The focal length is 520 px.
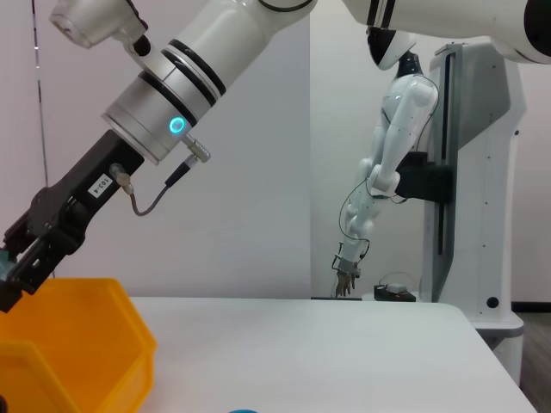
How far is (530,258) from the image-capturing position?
8.941 feet

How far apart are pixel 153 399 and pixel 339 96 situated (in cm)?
193.4

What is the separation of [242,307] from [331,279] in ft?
5.635

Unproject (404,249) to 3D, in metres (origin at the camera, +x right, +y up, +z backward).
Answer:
(0.570, -0.172, -2.233)

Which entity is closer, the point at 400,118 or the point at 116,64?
the point at 116,64

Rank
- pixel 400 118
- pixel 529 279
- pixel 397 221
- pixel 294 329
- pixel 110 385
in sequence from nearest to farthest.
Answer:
pixel 110 385 < pixel 294 329 < pixel 400 118 < pixel 397 221 < pixel 529 279

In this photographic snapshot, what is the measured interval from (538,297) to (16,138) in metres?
2.729

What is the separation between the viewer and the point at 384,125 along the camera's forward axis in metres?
2.075

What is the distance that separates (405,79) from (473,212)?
1.786ft

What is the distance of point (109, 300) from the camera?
461mm

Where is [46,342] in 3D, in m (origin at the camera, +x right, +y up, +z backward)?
(-0.197, -0.118, -0.470)

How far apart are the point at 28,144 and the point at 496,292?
171.7 cm

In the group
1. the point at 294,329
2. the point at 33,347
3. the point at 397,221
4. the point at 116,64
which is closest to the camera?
the point at 33,347

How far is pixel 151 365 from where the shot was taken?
46.6cm

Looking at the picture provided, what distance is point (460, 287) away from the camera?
196.3 cm

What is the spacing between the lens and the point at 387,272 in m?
2.258

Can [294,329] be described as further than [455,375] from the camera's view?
Yes

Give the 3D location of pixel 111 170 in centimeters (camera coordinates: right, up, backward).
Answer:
(-12.4, 3.0, -41.2)

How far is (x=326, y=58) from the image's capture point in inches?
87.64

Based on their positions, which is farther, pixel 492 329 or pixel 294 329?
pixel 492 329

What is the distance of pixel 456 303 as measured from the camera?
1971 mm

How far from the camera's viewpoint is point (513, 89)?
1.856 metres

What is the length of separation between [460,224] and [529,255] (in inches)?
40.25
